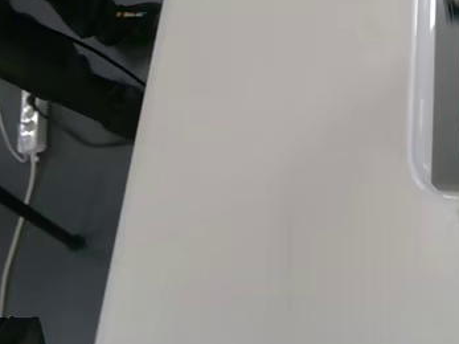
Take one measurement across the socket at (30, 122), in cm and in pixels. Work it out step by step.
Actual span ~ 6.9 cm
Edges: (20, 122), (47, 123)
Span in pixels = sqrt((47 - 20)**2 + (123 - 122)**2) = 27 px
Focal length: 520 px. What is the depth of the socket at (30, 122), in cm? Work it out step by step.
Distance = focal length * actual span / span in pixels = 520 * 6.9 / 27 = 132.9 cm
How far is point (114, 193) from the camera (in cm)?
113.5
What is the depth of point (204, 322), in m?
0.34
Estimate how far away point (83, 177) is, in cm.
118.2
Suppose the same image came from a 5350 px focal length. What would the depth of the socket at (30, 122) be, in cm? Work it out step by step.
Distance = focal length * actual span / span in pixels = 5350 * 6.9 / 27 = 1367.2 cm
